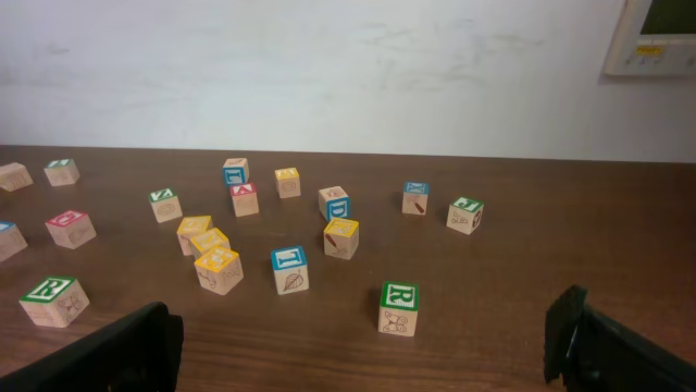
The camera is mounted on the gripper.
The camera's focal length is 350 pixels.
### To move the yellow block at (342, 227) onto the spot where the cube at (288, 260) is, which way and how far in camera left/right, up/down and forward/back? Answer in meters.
Left by 0.050 metres, down by 0.027 metres, back by 0.049 metres.

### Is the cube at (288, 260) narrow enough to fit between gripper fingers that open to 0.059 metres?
Yes.

